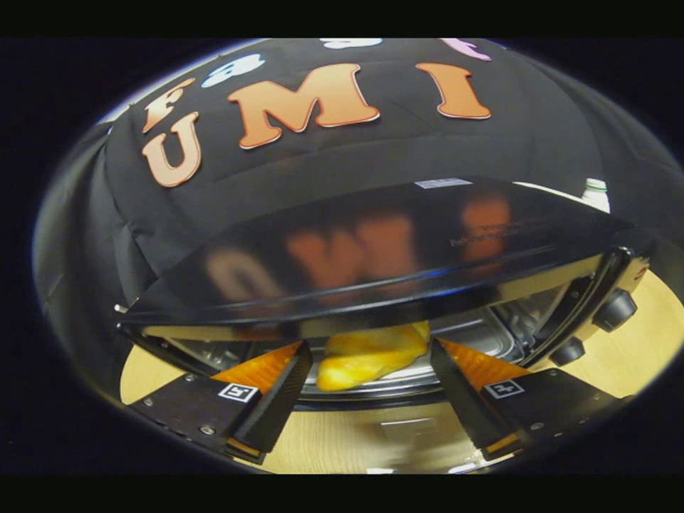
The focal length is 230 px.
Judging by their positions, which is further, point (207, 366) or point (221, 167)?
point (221, 167)

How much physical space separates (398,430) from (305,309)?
0.199 meters

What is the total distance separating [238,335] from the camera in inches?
4.37

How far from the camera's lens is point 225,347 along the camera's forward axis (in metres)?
0.206

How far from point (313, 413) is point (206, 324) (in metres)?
0.198

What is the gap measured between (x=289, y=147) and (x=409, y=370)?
28.02 inches

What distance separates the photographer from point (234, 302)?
0.401ft

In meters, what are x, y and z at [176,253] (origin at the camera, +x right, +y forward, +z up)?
(-0.813, 0.922, 0.029)

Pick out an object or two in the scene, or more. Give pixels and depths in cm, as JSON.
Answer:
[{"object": "small square black-and-white marker", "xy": [239, 392], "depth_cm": 7.4}]

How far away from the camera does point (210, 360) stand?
7.02 inches

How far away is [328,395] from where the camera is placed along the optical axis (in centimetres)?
19.0

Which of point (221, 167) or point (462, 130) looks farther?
point (221, 167)

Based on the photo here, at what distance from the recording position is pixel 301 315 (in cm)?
9.9

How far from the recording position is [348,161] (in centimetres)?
64.6

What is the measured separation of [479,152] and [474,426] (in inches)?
30.91

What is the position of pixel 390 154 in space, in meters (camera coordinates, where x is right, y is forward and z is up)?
(0.136, 0.620, 0.351)

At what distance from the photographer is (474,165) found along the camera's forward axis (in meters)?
0.598

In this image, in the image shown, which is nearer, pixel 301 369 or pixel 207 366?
pixel 301 369
